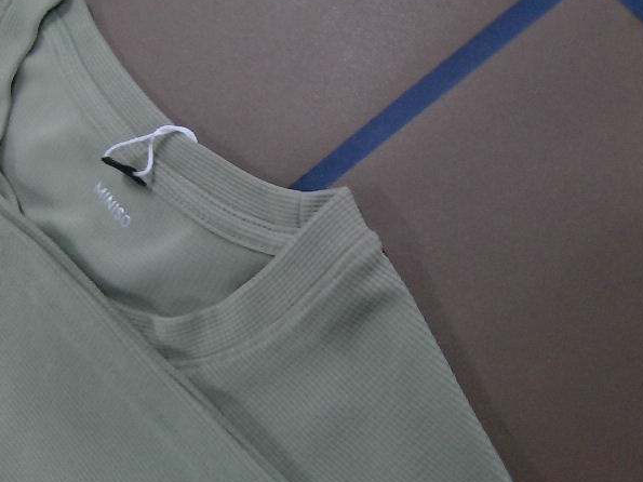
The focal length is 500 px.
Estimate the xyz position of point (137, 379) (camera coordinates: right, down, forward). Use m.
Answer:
(-0.072, 0.054, 0.195)

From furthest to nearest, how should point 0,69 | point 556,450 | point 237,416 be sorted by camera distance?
point 0,69 > point 237,416 > point 556,450

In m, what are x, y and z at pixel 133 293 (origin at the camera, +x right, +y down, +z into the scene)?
(-0.076, 0.021, 0.202)

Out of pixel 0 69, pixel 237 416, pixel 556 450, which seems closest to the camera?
pixel 556 450

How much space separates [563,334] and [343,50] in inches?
5.23

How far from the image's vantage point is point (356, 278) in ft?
0.581

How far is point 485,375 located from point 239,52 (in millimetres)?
159

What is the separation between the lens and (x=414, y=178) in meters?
0.186

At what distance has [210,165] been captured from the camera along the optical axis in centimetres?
19.9

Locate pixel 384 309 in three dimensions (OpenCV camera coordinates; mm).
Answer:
(22, 24, 176)

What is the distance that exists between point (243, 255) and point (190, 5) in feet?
0.373

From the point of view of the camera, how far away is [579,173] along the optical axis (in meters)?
0.172

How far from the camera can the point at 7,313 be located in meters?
0.216

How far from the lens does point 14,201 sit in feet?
0.717

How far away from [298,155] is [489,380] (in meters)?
0.109

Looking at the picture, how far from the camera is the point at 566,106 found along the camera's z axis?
0.176m

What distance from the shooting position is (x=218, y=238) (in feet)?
0.638

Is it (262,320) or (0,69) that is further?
(0,69)

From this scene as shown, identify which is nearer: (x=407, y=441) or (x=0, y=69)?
(x=407, y=441)

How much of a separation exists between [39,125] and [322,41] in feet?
0.421

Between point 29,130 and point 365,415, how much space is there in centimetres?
18.7

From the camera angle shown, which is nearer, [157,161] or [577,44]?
[577,44]

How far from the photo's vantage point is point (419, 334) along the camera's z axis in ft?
0.567
